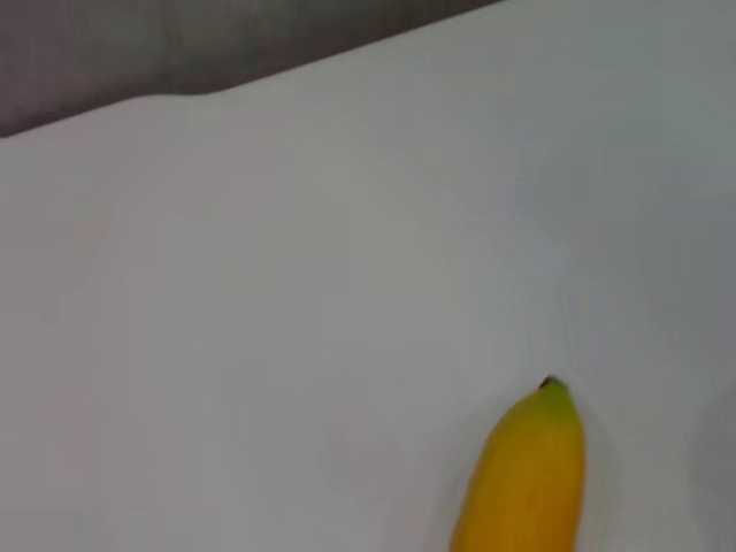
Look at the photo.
Q1. How far does the camera sit from the surface at column 144, row 192, in centimetres? Use a full sentence.
A1. The surface at column 144, row 192 sits 40.4 centimetres from the camera.

Q2. How far does the camera sit from the surface at column 591, row 457, in centimetres? Use a full sentence.
A2. The surface at column 591, row 457 sits 25.7 centimetres from the camera.

Q3. How far does the camera sit from the surface at column 397, row 252, in centimetres? Use a full sentence.
A3. The surface at column 397, row 252 sits 34.4 centimetres from the camera.

Q4. How far does the camera sit from the surface at column 513, row 304, in centimetres? Use a full sentence.
A4. The surface at column 513, row 304 sits 31.2 centimetres from the camera.

Q5. How far does the camera sit from the surface at column 114, row 245, in centimetres? Use a full sentence.
A5. The surface at column 114, row 245 sits 37.7 centimetres from the camera.

Q6. How far does the camera sit from the surface at column 451, row 277, in centimetres? Use a full sentence.
A6. The surface at column 451, row 277 sits 32.8 centimetres from the camera.

Q7. What is the distance between the camera and the surface at column 297, row 50, in centimetres? Use a full sentence.
A7. The picture puts the surface at column 297, row 50 at a depth of 50.2 centimetres.

